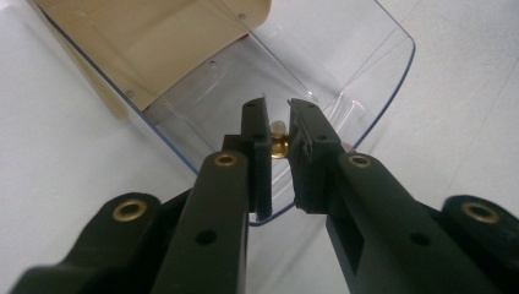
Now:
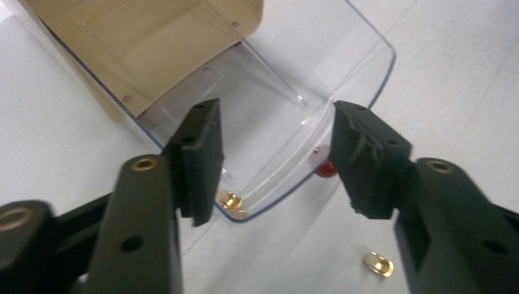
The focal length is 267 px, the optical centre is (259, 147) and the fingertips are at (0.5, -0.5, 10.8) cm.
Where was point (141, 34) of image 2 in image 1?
[143, 26]
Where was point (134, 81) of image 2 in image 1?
[136, 75]
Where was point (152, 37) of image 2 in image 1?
[155, 29]
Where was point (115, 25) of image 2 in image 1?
[116, 16]
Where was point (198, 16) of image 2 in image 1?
[203, 7]
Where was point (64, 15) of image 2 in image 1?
[63, 4]
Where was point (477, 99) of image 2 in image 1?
[493, 95]
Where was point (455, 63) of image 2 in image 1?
[470, 57]
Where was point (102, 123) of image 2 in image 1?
[103, 119]
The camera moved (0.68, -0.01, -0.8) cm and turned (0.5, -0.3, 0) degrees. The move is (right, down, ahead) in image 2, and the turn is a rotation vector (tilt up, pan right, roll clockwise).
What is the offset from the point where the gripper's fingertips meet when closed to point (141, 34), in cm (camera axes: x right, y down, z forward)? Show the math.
Match in image 1: (143, 26)
Lens distortion: small
Without the rotation = (143, 26) rotated by (-0.5, 0.3, 0) degrees = (145, 29)
Disparity in y = 29 - 34 = -5 px, too small to triangulate
Depth by eye ≈ 18.3 cm
Right of the camera = (x - centre x) · depth / focal length = (141 - 259) · 18.3 / 267 = -8.1 cm
Down from the camera = (y - centre y) · depth / focal length = (34 - 147) · 18.3 / 267 = -7.7 cm
Offset = (right, down, depth) - fingertips = (-8.1, -7.7, 18.3) - (0.5, -0.5, 10.8) = (-8.6, -7.2, 7.5) cm
Between the fingers? no
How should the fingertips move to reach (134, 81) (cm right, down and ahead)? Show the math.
Match in image 1: (136, 75)
Lens distortion: small
Without the rotation = (136, 75) rotated by (-0.5, 0.3, 0) degrees = (138, 78)
Disparity in x = 138 - 134 = 4 px, too small to triangulate
Depth by eye ≈ 16.7 cm
Right of the camera = (x - centre x) · depth / focal length = (134 - 259) · 16.7 / 267 = -7.8 cm
Down from the camera = (y - centre y) · depth / focal length = (81 - 147) · 16.7 / 267 = -4.1 cm
Offset = (right, down, depth) - fingertips = (-7.8, -4.1, 16.7) - (0.5, -0.5, 10.8) = (-8.3, -3.6, 5.9) cm
Between the fingers? no
